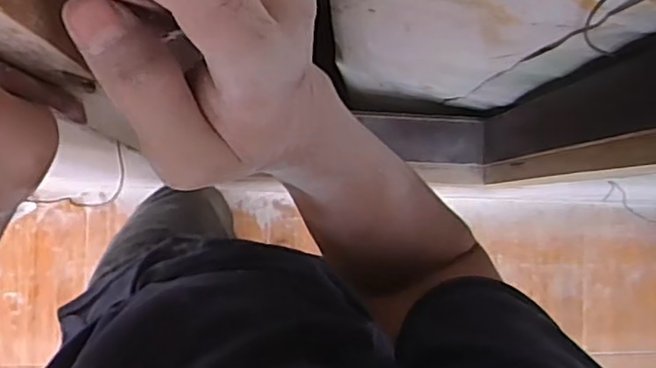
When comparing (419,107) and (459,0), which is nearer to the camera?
(459,0)

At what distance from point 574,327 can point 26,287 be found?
1.247m

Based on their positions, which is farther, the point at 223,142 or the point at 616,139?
the point at 616,139

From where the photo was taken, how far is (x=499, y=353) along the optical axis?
0.306 metres

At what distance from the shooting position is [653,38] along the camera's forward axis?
0.536 metres

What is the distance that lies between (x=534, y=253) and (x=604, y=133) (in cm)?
86.0

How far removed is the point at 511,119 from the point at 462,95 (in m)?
0.075

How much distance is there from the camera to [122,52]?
0.181 metres

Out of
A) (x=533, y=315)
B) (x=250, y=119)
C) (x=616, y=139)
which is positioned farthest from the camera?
(x=616, y=139)

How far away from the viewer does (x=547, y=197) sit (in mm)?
1406

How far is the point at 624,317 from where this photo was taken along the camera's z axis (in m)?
1.475

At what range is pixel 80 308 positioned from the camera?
0.615 meters

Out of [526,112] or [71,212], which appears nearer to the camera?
[526,112]

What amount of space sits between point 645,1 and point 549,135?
0.300 m

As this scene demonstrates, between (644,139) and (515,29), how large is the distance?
155 mm

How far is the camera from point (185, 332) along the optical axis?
41.6 centimetres

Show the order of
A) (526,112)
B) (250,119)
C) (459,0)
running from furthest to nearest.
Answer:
(526,112)
(459,0)
(250,119)

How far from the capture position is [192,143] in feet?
0.656

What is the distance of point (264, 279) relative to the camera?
518 millimetres

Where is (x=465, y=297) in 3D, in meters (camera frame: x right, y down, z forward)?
(0.075, 0.062, 0.337)

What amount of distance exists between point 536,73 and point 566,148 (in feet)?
0.304

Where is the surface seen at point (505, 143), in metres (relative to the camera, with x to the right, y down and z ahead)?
(0.249, -0.056, 0.860)

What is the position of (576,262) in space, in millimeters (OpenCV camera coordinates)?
(586, 186, 1436)
